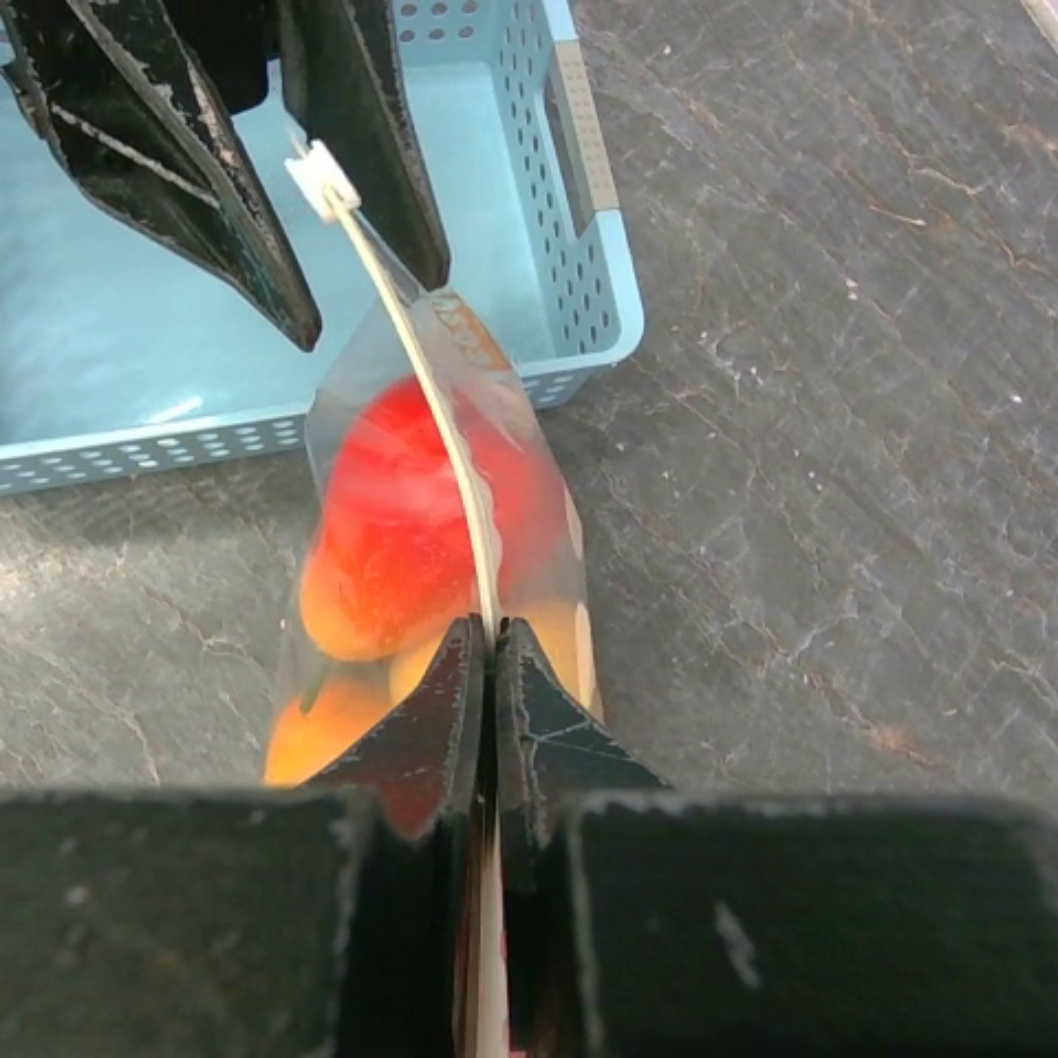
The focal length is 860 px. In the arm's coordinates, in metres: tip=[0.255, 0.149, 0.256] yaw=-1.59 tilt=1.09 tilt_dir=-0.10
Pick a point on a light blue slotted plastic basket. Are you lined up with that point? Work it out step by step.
Light blue slotted plastic basket: at (45, 351)
Where the gripper would land if lowered straight down: (406, 675)
Gap right in the image: about -0.167 m
Gap up in the image: about 0.143 m
Image right, in the arm's axes = (cos(yaw), sin(yaw)) = (cos(-1.59), sin(-1.59)) = (-0.019, -1.000)
Image up, in the arm's axes = (-sin(yaw), cos(yaw)) = (1.000, -0.019)
Move = gap right * image right + gap up * image up = -0.167 * (-0.019, -1.000) + 0.143 * (1.000, -0.019) = (0.146, 0.164) m
Goal = tip + move = (0.255, 0.149) + (0.146, 0.164) = (0.401, 0.313) m
Length of the move = sqrt(0.146^2 + 0.164^2) = 0.220 m
Lined up (within 0.02 m)? 0.220 >= 0.02, so no
